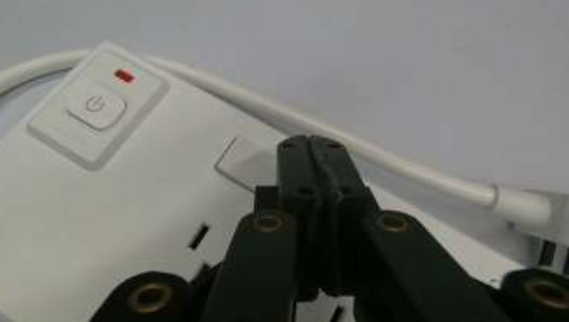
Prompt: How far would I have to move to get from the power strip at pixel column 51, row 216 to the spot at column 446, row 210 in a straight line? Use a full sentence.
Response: Taking depth into account, the power strip at pixel column 51, row 216 and the spot at column 446, row 210 are 13.4 cm apart.

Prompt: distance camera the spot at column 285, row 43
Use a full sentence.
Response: The spot at column 285, row 43 sits 16.8 cm from the camera.

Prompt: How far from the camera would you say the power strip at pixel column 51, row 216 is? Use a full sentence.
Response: The power strip at pixel column 51, row 216 has a depth from the camera of 10.4 cm.

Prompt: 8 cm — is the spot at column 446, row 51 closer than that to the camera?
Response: no

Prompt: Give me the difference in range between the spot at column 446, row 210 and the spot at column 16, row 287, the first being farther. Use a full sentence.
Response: The offset in depth of the spot at column 446, row 210 relative to the spot at column 16, row 287 is 4.4 cm.

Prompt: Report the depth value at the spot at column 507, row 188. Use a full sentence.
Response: The spot at column 507, row 188 is at a depth of 12.1 cm.

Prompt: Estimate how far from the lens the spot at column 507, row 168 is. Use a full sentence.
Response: The range from the camera to the spot at column 507, row 168 is 15.0 cm.

